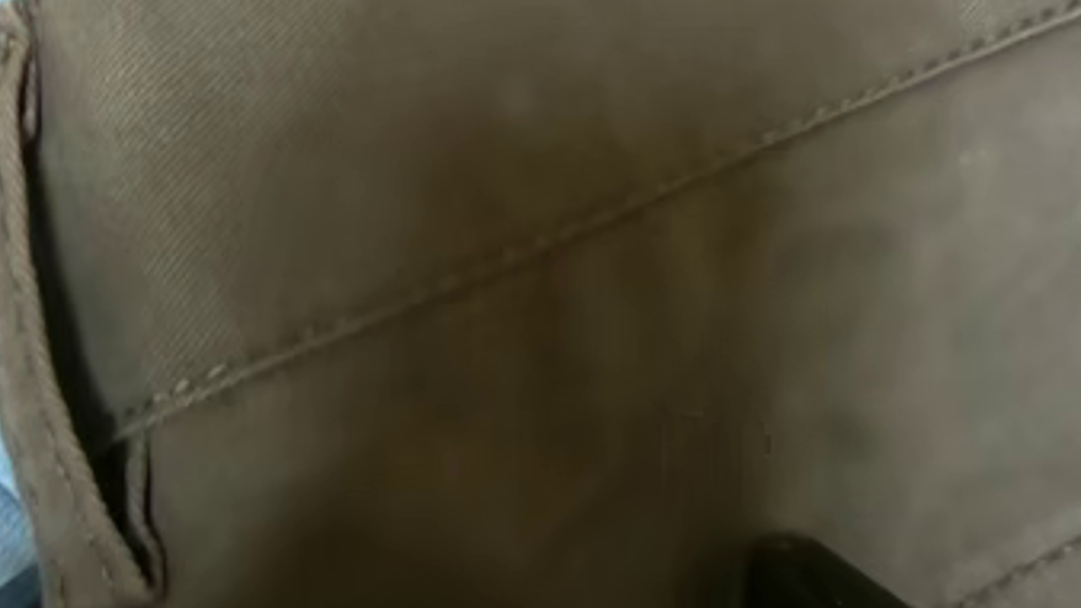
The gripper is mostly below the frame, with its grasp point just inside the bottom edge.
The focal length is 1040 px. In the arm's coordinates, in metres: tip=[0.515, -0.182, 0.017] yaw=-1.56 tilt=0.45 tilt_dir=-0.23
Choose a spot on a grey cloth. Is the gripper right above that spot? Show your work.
Grey cloth: pixel (778, 136)
Spot straight below the gripper: (434, 583)
Error right in the picture ≈ 0.034 m
Error up in the picture ≈ 0.043 m
Picture right, in the arm's axes = (cos(yaw), sin(yaw)) = (cos(-1.56), sin(-1.56)) = (0.011, -1.000)
Picture up, in the arm's axes = (-sin(yaw), cos(yaw)) = (1.000, 0.011)
Move = error right * picture right + error up * picture up = 0.034 * (0.011, -1.000) + 0.043 * (1.000, 0.011) = (0.043, -0.034) m
Goal = tip + move = (0.515, -0.182) + (0.043, -0.034) = (0.558, -0.216) m
Length of the move = sqrt(0.043^2 + (-0.034)^2) = 0.055 m
Lined up (within 0.02 m)? 0.055 >= 0.02, so no
